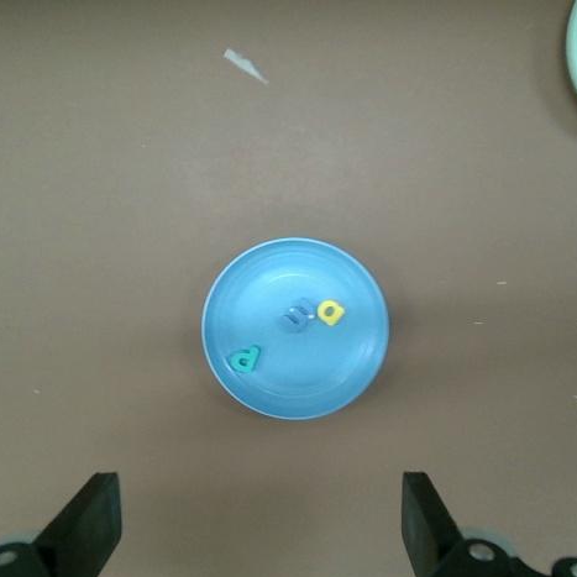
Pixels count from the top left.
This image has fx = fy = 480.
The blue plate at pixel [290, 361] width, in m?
0.199

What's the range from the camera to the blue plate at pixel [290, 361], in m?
0.533

